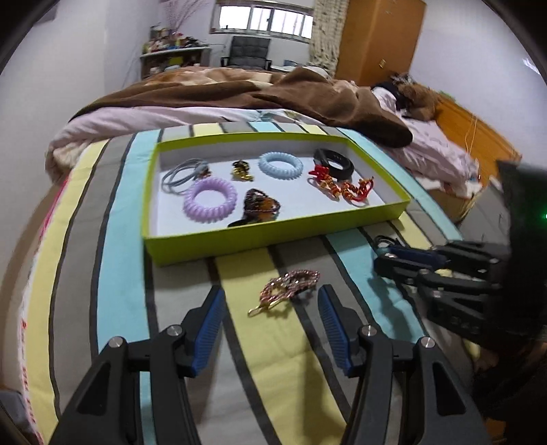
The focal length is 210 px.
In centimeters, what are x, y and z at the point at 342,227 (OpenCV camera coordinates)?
(6.9, -0.8, 19.5)

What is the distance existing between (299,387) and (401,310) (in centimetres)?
11.1

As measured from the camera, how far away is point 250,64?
5.748ft

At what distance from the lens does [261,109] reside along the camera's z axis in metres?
0.546

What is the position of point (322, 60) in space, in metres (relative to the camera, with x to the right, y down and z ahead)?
(0.600, -2.016, 1.738)

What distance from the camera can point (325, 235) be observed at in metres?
0.195

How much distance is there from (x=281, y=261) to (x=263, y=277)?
2.2cm

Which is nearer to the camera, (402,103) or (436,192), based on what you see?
(436,192)

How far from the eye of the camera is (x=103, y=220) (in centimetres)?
16.2

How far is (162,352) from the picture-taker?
0.062 m

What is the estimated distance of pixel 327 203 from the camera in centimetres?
22.3

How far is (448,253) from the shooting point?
138mm

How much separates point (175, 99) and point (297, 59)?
7.369ft

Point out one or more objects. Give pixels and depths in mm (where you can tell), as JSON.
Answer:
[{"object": "pink beaded hair clip", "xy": [289, 284], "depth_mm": 152}, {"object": "wooden wardrobe", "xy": [375, 35]}, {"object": "desk chair", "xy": [247, 51]}, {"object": "lime-green tray", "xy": [265, 241], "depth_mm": 168}]

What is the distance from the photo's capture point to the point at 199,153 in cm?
23.4

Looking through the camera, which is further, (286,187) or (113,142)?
(113,142)

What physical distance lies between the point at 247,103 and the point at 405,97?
1.352 metres

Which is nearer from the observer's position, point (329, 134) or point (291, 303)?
point (291, 303)
